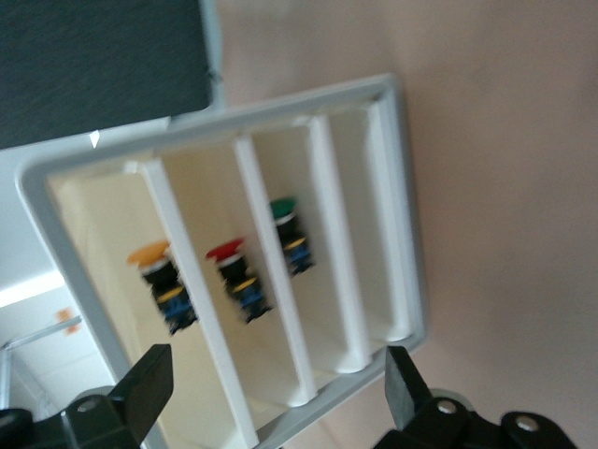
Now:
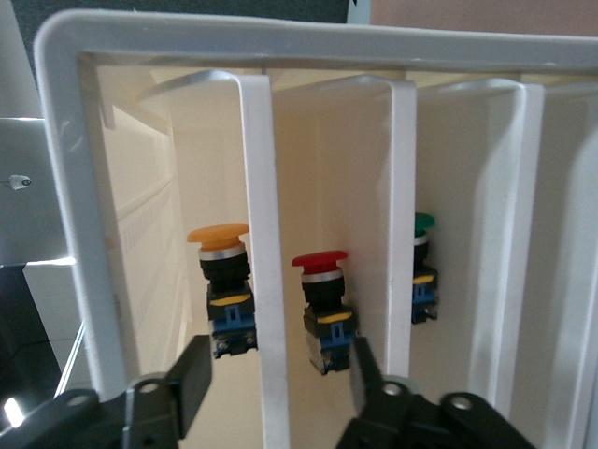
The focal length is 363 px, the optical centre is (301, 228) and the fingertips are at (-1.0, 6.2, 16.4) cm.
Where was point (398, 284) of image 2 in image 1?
[273, 253]
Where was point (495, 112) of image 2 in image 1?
[304, 135]
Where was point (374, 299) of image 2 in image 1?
[263, 266]
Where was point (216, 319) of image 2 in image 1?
[165, 308]
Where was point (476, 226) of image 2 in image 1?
[318, 201]
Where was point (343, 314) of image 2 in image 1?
[249, 281]
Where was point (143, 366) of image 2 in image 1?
[129, 351]
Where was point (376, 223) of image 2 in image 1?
[251, 219]
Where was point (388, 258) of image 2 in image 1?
[263, 239]
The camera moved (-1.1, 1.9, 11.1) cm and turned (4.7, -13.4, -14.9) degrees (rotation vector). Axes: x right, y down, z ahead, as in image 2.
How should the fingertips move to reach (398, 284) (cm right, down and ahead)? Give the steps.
Same point in image 1: (273, 253)
Lens distortion: small
Without the rotation = (273, 253) rotated by (-4.7, 13.4, 14.9) degrees = (348, 286)
Shift in x = 348 - 398 = -50 px
Pixels from centre = 348 - 301 = 47 px
Depth = (focal length × move right - pixels from centre × move ahead) / shift = (363 × (-1.1) - 47 × 11.1) / (-50) = (-399.3 - 521.7) / (-50) = -921 / (-50) = 18.4 cm
Right of the camera = (x - centre x) × depth / focal length = (398 - 301) × 18.4 / 363 = 4.9 cm
Down from the camera = (y - centre y) × depth / focal length = (284 - 228) × 18.4 / 363 = 2.8 cm
Offset = (right, down, depth) - fingertips = (4.9, 2.8, 18.4) - (-1.0, 6.2, 16.4) = (5.9, -3.4, 2.0) cm
Between the fingers? no
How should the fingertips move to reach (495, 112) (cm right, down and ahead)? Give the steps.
Same point in image 1: (304, 135)
Lens distortion: small
Without the rotation = (304, 135) rotated by (-4.7, 13.4, 14.9) degrees = (410, 178)
Shift in x = 410 - 495 = -85 px
Pixels from centre = 410 - 301 = 109 px
Depth = (focal length × move right - pixels from centre × move ahead) / shift = (363 × (-1.1) - 109 × 11.1) / (-85) = (-399.3 - 1209.9) / (-85) = -1609.2 / (-85) = 18.9 cm
Right of the camera = (x - centre x) × depth / focal length = (495 - 301) × 18.9 / 363 = 10.1 cm
Down from the camera = (y - centre y) × depth / focal length = (112 - 228) × 18.9 / 363 = -6.0 cm
Offset = (right, down, depth) - fingertips = (10.1, -6.0, 18.9) - (-1.0, 6.2, 16.4) = (11.1, -12.2, 2.5) cm
Between the fingers? no
